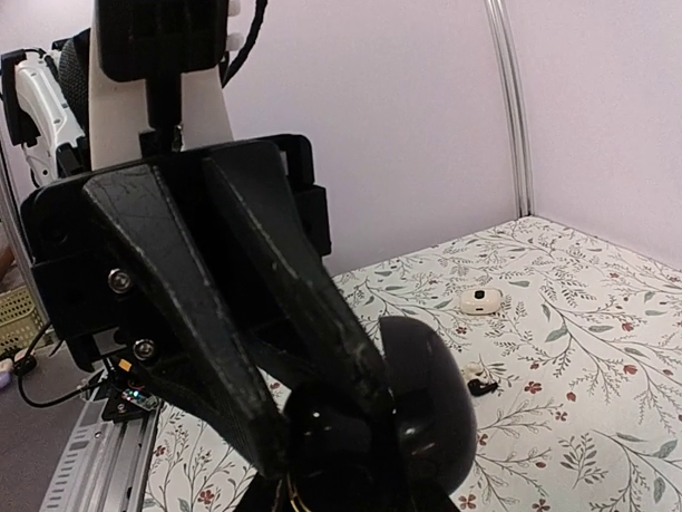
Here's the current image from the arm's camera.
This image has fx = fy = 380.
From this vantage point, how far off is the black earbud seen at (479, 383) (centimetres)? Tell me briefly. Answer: The black earbud seen at (479, 383) sits about 33.5cm away.
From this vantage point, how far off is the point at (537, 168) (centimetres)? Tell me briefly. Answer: The point at (537, 168) sits about 70.4cm away.
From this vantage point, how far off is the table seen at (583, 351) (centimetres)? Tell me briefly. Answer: The table seen at (583, 351) sits about 33.3cm away.
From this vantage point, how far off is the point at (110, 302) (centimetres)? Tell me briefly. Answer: The point at (110, 302) sits about 9.5cm away.
